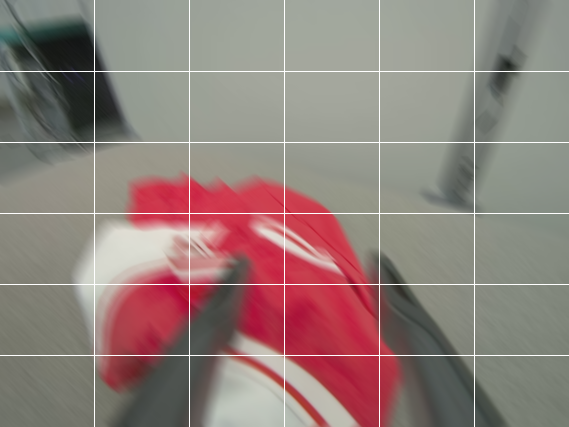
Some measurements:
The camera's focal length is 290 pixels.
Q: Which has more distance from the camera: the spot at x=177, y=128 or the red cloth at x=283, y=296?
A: spot at x=177, y=128
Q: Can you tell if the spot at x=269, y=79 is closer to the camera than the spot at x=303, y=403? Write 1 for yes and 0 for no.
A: 0
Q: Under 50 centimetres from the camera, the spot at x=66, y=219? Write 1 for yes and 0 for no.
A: 1
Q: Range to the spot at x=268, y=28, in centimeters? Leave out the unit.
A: 55.0
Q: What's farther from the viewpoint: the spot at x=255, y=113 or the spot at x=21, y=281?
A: spot at x=255, y=113
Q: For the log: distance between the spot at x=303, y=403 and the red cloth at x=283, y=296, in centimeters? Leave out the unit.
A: 4.8
